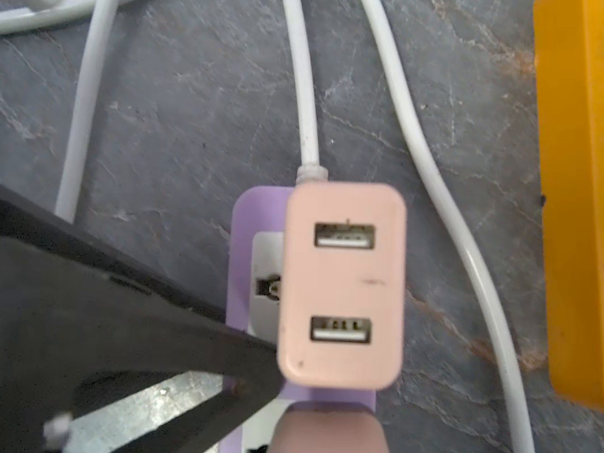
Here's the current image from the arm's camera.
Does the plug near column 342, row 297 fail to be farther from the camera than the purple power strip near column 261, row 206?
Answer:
yes
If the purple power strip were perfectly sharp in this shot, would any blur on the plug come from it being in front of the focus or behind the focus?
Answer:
in front of the focus
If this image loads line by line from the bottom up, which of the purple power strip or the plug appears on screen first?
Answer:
the plug
